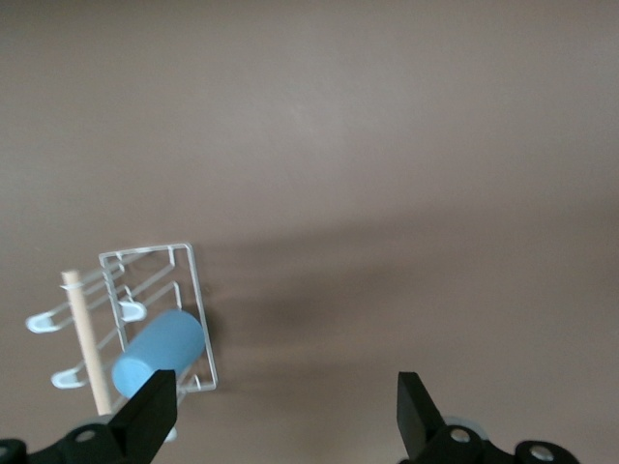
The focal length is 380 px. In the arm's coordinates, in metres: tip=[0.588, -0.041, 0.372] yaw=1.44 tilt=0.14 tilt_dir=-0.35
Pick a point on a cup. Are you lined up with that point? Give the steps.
Cup: at (158, 352)
Going straight down, the gripper lands at: (313, 222)
Gap right in the picture ≈ -0.178 m
Gap up in the picture ≈ -0.127 m
Picture right, in the arm's axes = (cos(yaw), sin(yaw)) = (cos(1.44), sin(1.44)) = (0.130, 0.991)
Picture up, in the arm's axes = (-sin(yaw), cos(yaw)) = (-0.991, 0.130)
Move = gap right × picture right + gap up × picture up = -0.178 × (0.130, 0.991) + (-0.127) × (-0.991, 0.130) = (0.103, -0.193) m
Target = tip + move = (0.588, -0.041) + (0.103, -0.193) = (0.691, -0.234) m
Length of the move = √(0.103² + (-0.193)²) = 0.219 m
Lined up (within 0.02 m)? 0.219 ≥ 0.02, so no
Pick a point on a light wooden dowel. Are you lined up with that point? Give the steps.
Light wooden dowel: at (84, 333)
Going straight down, the gripper lands at: (313, 222)
Gap right in the picture ≈ -0.234 m
Gap up in the picture ≈ -0.083 m
Picture right, in the arm's axes = (cos(yaw), sin(yaw)) = (cos(1.44), sin(1.44)) = (0.130, 0.991)
Picture up, in the arm's axes = (-sin(yaw), cos(yaw)) = (-0.991, 0.130)
Move = gap right × picture right + gap up × picture up = -0.234 × (0.130, 0.991) + (-0.083) × (-0.991, 0.130) = (0.052, -0.243) m
Target = tip + move = (0.588, -0.041) + (0.052, -0.243) = (0.640, -0.284) m
Length of the move = √(0.052² + (-0.243)²) = 0.249 m
Lined up (within 0.02 m)? 0.249 ≥ 0.02, so no
